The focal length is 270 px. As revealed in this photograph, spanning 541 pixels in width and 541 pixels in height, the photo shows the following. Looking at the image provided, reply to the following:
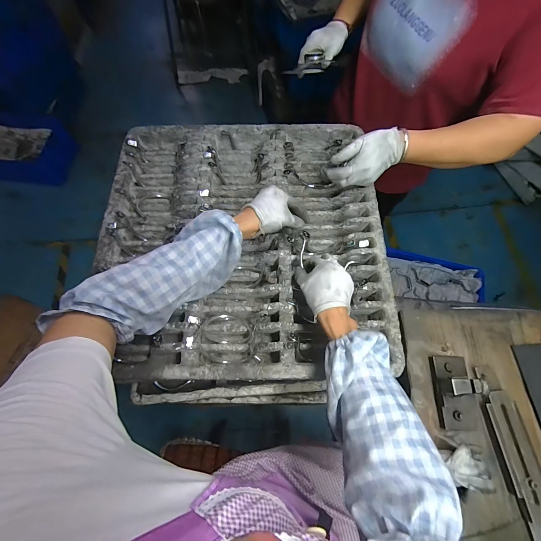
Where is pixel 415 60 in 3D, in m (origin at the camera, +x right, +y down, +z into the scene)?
(0.278, -0.403, 0.525)

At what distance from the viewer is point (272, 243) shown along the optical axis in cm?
53.5

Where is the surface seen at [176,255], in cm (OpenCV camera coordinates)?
(-13.0, -2.1, 38.1)

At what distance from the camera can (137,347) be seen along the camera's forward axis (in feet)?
1.53

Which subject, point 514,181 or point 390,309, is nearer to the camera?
point 390,309

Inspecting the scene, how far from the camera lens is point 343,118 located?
73.0cm

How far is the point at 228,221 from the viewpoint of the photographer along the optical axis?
0.38 m

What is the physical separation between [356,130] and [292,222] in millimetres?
332

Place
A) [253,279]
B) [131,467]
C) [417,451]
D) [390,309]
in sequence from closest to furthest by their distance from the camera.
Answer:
[131,467], [417,451], [390,309], [253,279]

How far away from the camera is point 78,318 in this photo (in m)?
0.31

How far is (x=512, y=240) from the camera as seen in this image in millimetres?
1784

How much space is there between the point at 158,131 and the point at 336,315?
57.7cm

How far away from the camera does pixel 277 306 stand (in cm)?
47.5

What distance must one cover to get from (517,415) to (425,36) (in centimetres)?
73.0

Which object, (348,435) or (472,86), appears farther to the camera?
(472,86)

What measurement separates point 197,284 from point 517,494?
0.67 metres

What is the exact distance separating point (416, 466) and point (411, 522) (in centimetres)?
5.2

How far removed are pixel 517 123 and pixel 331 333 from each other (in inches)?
18.86

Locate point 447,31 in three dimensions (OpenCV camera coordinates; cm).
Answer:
(30.7, -41.5, 47.6)

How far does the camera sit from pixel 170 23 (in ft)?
6.19

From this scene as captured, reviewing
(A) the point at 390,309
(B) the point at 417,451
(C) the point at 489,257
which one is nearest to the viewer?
(B) the point at 417,451

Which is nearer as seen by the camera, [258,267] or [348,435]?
[348,435]

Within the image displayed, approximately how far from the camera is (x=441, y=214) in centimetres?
164.1
